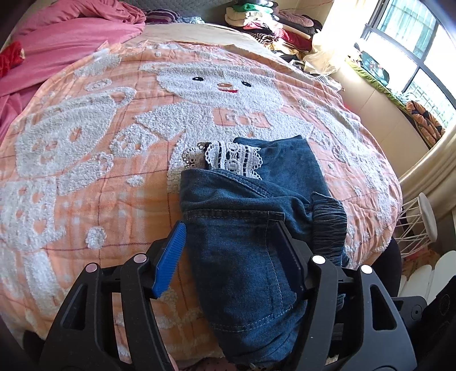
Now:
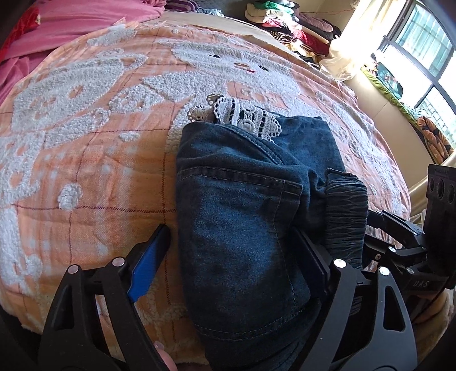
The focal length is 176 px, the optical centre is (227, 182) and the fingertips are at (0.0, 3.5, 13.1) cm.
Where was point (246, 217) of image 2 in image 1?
[242, 243]
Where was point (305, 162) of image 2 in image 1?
[286, 184]
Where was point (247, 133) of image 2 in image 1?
[234, 175]
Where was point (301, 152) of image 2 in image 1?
[282, 176]
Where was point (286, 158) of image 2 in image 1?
[270, 189]
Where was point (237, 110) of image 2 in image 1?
[224, 152]
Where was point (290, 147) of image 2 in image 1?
[271, 173]
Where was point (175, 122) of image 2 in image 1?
[171, 162]
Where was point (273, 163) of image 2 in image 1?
[258, 197]
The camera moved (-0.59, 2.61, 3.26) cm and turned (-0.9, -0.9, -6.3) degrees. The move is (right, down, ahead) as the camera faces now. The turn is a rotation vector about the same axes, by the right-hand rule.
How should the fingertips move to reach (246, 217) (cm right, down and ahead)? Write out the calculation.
Same point in image 1: (242, 243)
Lens distortion: too large to triangulate
Depth ≈ 9.2 cm
Right of the camera = (x − centre x) × depth ÷ focal length = (246 − 227) × 9.2 ÷ 176 = 1.0 cm
Down from the camera = (y − centre y) × depth ÷ focal length = (217 − 182) × 9.2 ÷ 176 = 1.8 cm
Offset = (right, down, depth) − fingertips = (1.0, 1.8, 9.2) − (0.0, 3.5, 13.1) = (1.0, -1.7, -3.9) cm
Between the fingers? no
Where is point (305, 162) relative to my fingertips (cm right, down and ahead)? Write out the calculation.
Same point in image 1: (286, 184)
Lens distortion: too large to triangulate
Depth ≈ 15.4 cm
Right of the camera ≈ 7.4 cm
Down from the camera ≈ -1.8 cm
Offset = (right, down, depth) − fingertips = (7.4, -1.8, 15.4) − (0.0, 3.5, 13.1) = (7.4, -5.3, 2.3) cm
Between the fingers? no
